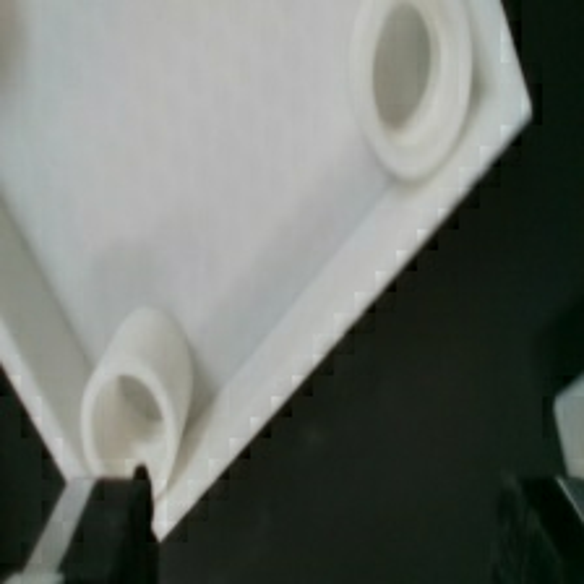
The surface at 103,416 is 26 mm above the work surface.
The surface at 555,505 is 96 mm above the work surface.
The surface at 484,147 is 24 mm above the work surface.
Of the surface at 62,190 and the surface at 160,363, the surface at 62,190 is lower.
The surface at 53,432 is 29 mm above the work surface.
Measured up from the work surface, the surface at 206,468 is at 31 mm.
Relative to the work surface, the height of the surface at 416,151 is 19 mm.
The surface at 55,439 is 29 mm above the work surface.
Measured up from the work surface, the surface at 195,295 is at 0 mm.
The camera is 156 mm above the work surface.
